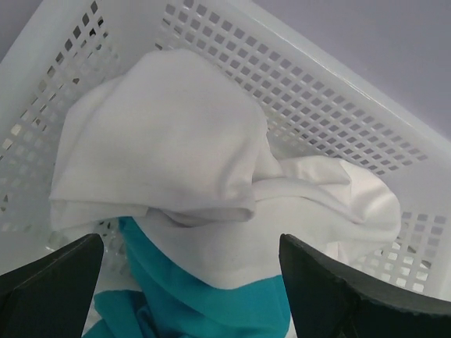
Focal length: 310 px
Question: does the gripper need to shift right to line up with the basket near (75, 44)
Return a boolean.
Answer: false

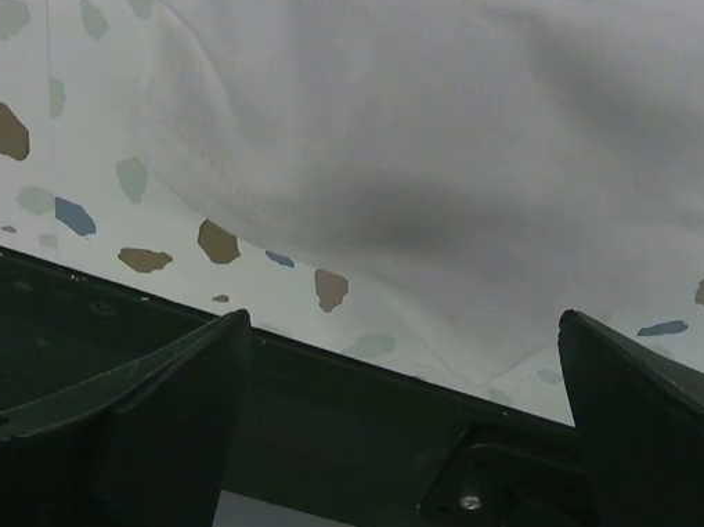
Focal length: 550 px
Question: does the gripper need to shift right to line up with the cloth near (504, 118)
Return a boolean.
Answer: true

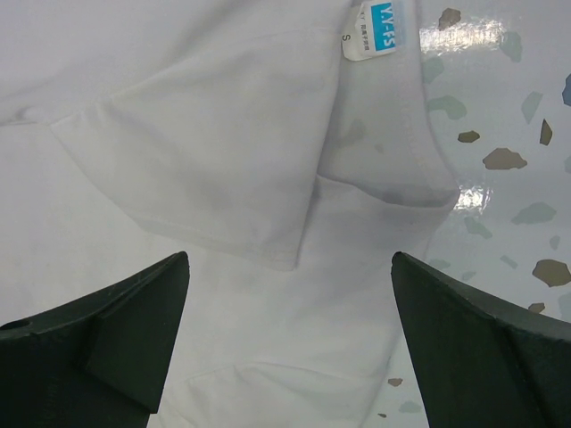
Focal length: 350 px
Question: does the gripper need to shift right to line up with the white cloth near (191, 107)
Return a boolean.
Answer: false

